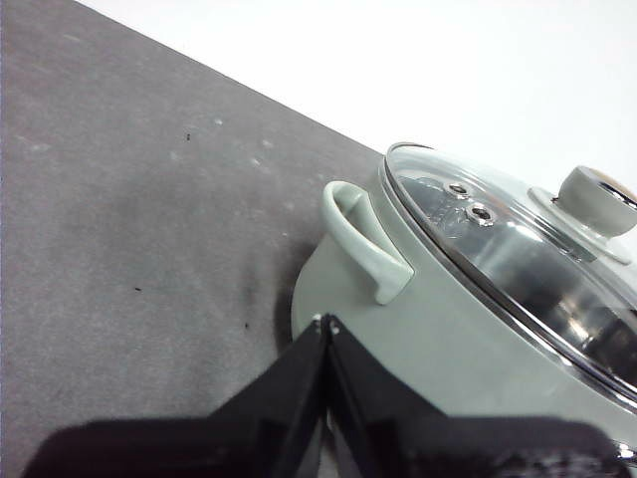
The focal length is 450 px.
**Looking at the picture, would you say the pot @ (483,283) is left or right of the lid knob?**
Left

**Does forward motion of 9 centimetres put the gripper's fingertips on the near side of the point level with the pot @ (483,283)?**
No

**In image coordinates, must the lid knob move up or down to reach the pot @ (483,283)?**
Down

